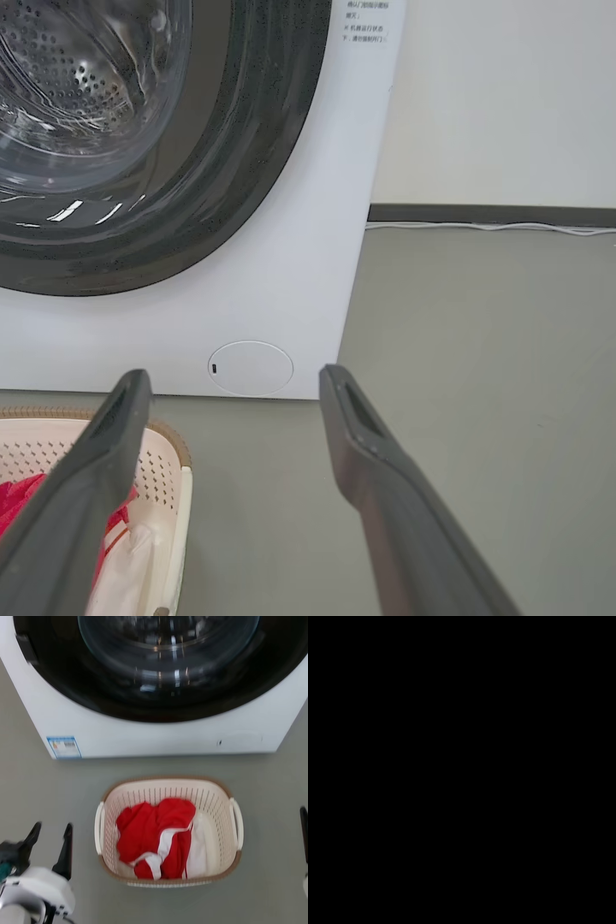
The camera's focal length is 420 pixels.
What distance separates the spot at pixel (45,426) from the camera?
0.398 m
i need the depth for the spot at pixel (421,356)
0.668 m
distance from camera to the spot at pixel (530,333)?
0.720 m
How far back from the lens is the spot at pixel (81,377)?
0.520 m
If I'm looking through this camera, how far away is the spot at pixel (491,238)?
0.924 m
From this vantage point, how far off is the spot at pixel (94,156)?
0.343 m
